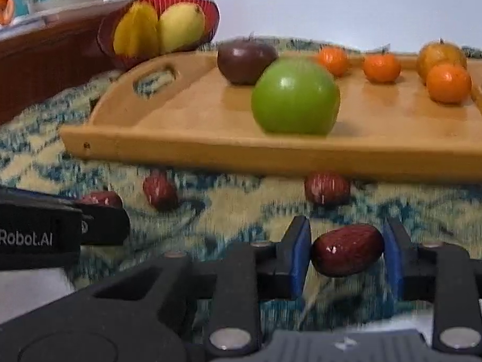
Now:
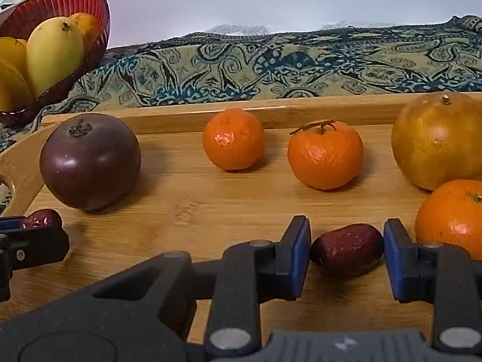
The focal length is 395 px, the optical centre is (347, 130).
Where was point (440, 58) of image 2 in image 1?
hidden
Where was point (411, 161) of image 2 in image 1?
[425, 65]
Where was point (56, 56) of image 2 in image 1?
[187, 26]
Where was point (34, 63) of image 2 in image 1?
[168, 28]
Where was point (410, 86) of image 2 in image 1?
hidden
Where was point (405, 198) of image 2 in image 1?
[421, 87]
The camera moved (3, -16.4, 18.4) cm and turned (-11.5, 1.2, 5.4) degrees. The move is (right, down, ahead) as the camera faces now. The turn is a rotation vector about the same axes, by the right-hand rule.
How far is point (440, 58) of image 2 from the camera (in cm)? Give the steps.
In image 1: hidden, so can't triangulate
Depth ≈ 37.1 cm
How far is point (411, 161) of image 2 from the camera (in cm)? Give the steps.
In image 1: (425, 65)
Lens distortion: small
Without the rotation = (425, 65) rotated by (11.5, -1.2, -5.4) degrees = (410, -27)
Parallax in y = -27 − 161 = -188 px
Pixels from centre = -27 − 130 = -157 px
Depth = (focal length × move down − pixels from centre × move ahead) ÷ parallax = (395 × (-16.4) − (-157) × 18.4) ÷ (-188) = (-6478 − (-2888.8)) ÷ (-188) = -3589.2 ÷ (-188) = 19.1 cm
